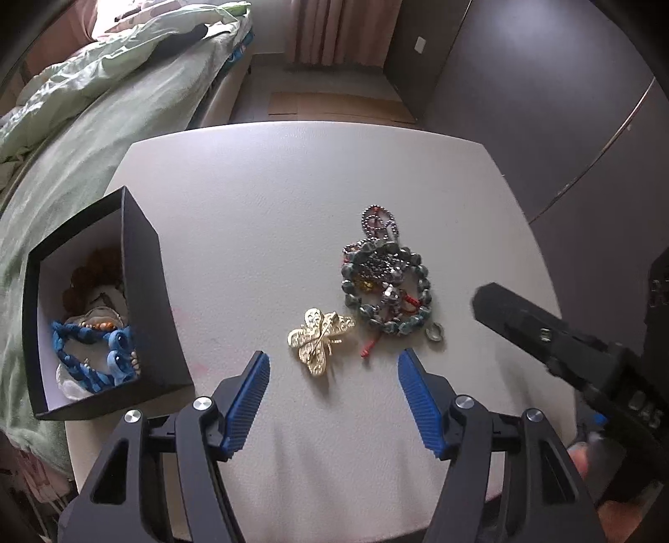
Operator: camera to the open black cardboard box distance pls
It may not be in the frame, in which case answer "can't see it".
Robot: 10.6 cm
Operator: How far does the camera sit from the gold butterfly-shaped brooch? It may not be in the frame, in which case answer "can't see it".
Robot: 14.8 cm
